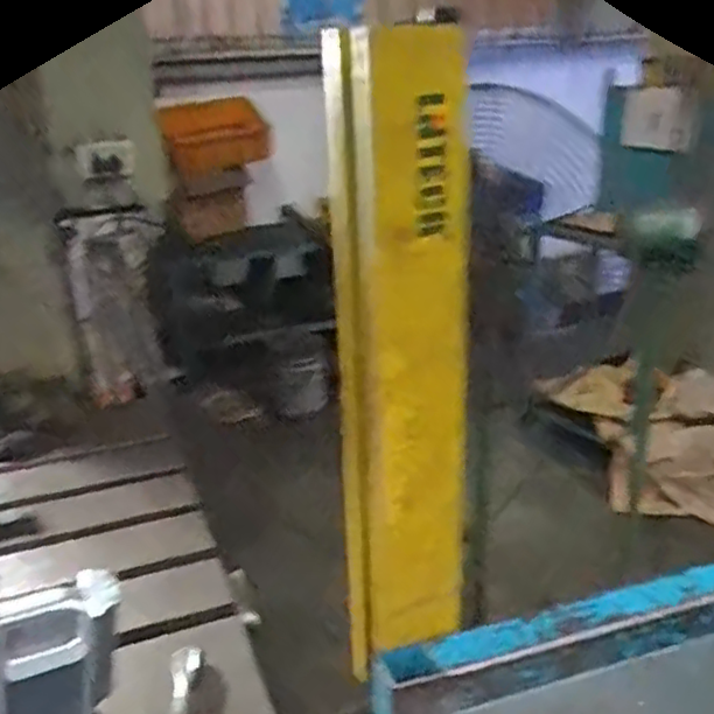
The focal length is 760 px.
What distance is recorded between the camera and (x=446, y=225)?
47.2 centimetres

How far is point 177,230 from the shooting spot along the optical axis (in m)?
2.373

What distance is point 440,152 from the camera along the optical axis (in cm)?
46.0

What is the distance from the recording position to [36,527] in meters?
0.890

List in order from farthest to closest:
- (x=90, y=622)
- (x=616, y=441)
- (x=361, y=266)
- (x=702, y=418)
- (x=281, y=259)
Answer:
(x=281, y=259)
(x=616, y=441)
(x=702, y=418)
(x=90, y=622)
(x=361, y=266)

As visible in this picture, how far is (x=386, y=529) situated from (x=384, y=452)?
0.063 metres

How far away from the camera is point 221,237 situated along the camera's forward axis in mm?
2646

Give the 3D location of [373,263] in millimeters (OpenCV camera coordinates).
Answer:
(10, -58, 464)

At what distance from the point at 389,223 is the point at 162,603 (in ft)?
1.607

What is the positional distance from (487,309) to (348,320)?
4.266 feet

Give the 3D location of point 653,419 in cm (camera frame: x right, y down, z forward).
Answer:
(89.6, 18.8, 228.4)

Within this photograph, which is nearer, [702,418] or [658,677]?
[658,677]

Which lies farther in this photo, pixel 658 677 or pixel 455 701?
pixel 658 677

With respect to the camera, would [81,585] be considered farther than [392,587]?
Yes

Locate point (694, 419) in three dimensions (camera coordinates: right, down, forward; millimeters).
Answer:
(1008, 186, 2259)

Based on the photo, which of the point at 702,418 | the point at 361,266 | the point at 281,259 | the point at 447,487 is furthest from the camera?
the point at 281,259

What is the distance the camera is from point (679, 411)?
2256 millimetres

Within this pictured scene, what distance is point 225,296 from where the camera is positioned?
276.8 cm

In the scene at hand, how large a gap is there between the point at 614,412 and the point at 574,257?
623 mm

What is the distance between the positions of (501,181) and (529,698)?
126.1 cm

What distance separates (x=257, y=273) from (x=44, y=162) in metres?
1.788

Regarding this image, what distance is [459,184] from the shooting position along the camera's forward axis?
467 millimetres

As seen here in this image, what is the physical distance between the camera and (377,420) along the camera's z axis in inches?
19.66
